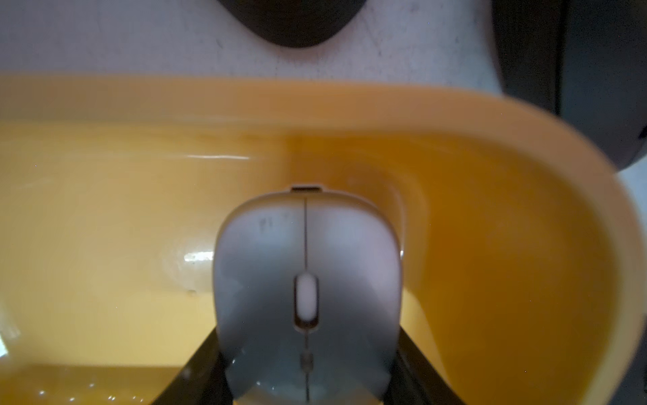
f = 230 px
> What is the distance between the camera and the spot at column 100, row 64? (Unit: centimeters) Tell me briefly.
Approximately 9 centimeters.
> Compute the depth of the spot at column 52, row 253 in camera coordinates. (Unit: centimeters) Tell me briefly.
Estimated at 11 centimeters.
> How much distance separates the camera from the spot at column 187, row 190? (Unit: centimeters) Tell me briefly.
Roughly 10 centimeters from the viewpoint.
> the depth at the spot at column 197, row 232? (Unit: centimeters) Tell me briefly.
The camera is 11 centimeters from the spot at column 197, row 232.
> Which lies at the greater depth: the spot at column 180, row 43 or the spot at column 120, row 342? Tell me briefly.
I think the spot at column 120, row 342.
